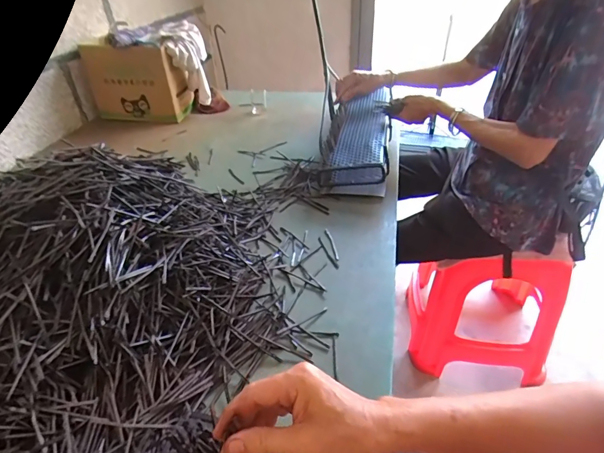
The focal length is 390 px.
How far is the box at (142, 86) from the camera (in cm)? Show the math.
Edge pixels: (87, 79), (187, 79)
Real span ≈ 33.2 cm
Apparent span = 187 - 87 = 100 px
Depth = focal length · real span / apparent span = 390 · 33.2 / 100 = 129.5 cm
